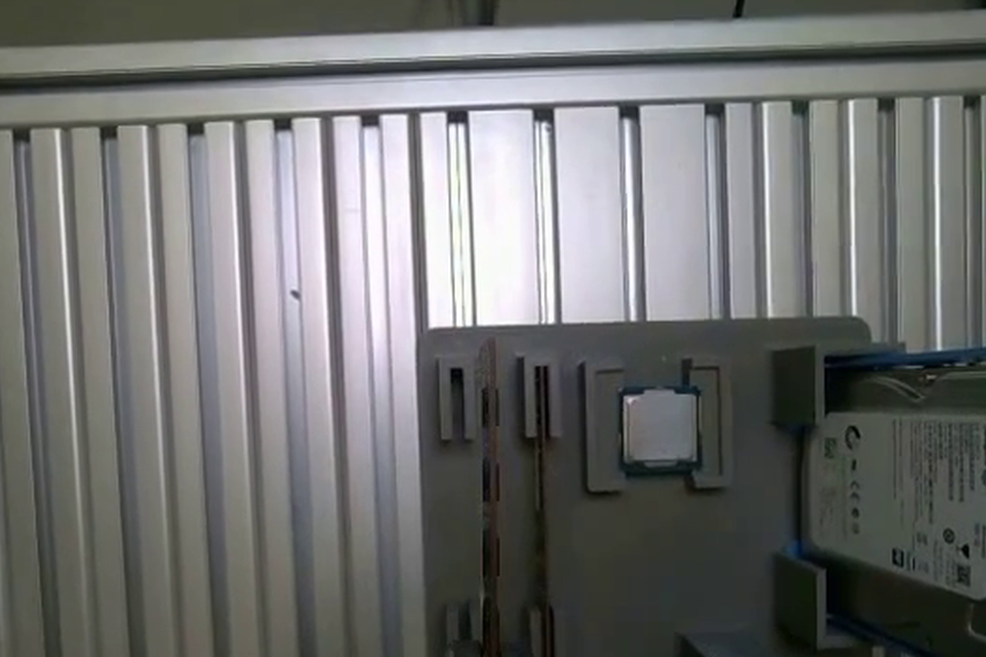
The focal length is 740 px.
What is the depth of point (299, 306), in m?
0.340
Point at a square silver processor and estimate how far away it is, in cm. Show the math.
Pixel: (656, 415)
Endpoints: (660, 389), (660, 466)
Size in pixels = 466 − 389 = 77 px
Real size ≈ 3.4 cm
Depth = focal length × real size / size in pixels = 740 × 3.4 / 77 = 32.7 cm
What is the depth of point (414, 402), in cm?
34.0
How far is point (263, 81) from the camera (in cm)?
33.7
